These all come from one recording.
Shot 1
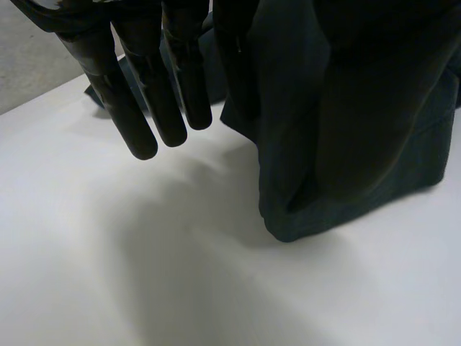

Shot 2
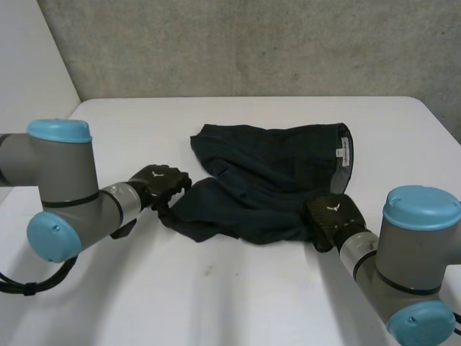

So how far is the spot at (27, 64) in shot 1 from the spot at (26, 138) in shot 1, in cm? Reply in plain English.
About 17 centimeters.
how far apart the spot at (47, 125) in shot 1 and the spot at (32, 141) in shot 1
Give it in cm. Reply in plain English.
It's about 4 centimeters.
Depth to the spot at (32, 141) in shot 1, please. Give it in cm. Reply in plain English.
Looks like 41 centimeters.
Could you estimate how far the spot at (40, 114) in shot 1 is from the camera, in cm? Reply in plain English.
Around 47 centimeters.
